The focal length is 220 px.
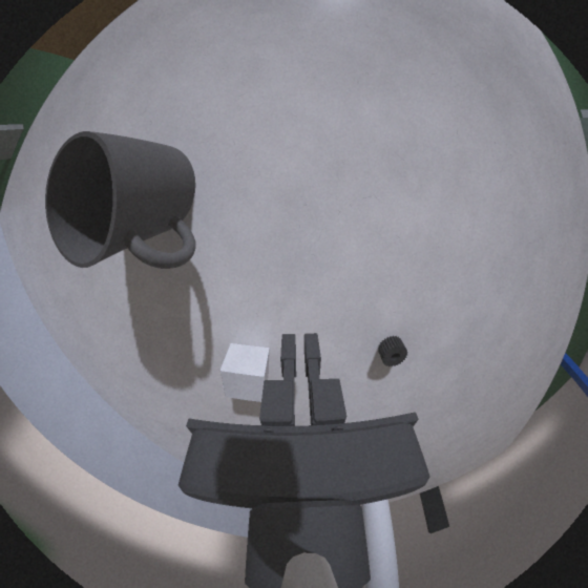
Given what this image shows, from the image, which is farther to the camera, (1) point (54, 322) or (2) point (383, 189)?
(1) point (54, 322)

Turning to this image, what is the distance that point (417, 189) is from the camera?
6.27 inches

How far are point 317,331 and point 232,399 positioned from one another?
0.165 metres

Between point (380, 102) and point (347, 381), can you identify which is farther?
point (347, 381)

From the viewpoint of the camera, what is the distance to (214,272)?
0.654 ft

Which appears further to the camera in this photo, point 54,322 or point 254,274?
point 54,322

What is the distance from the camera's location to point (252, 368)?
0.205 m

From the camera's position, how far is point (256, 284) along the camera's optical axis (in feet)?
0.667

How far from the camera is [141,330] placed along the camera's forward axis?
23.5cm

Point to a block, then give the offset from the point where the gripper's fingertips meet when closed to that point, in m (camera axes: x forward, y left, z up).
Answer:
(245, 372), offset (0.029, 0.050, -0.035)

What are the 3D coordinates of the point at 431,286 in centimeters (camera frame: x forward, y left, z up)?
(19.9, -13.9, 0.8)

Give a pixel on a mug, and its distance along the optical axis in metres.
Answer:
(138, 198), 0.096 metres

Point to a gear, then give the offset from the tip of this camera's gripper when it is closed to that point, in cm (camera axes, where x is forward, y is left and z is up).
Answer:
(392, 348), offset (4.0, -9.6, -1.7)

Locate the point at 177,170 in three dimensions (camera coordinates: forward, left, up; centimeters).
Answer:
(13.3, 8.6, 9.1)

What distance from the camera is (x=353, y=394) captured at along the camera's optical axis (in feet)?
0.883

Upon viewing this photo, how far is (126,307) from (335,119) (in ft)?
0.967

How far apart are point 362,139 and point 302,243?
103 millimetres

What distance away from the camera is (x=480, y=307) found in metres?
0.208

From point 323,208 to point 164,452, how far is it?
648 mm

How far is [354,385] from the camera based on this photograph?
0.858 feet
